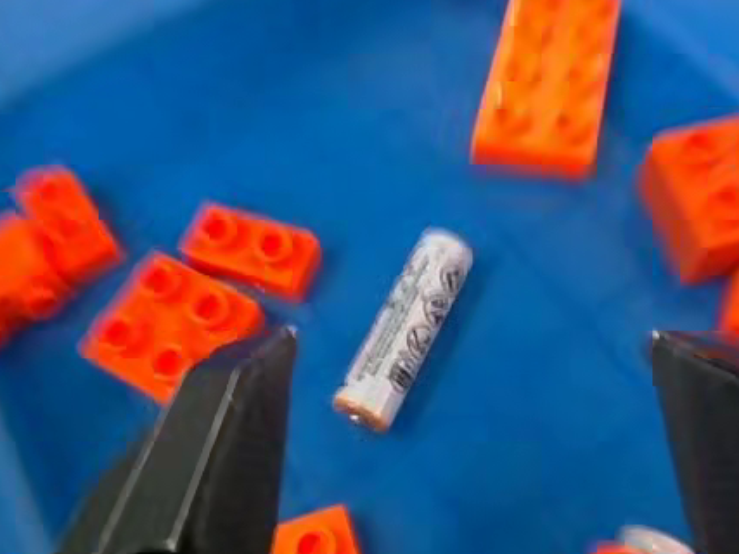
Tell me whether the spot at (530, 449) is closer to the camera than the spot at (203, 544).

No

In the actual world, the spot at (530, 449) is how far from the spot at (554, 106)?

9.4 cm

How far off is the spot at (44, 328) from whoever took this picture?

17.4 cm

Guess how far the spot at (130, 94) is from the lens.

20.7 cm

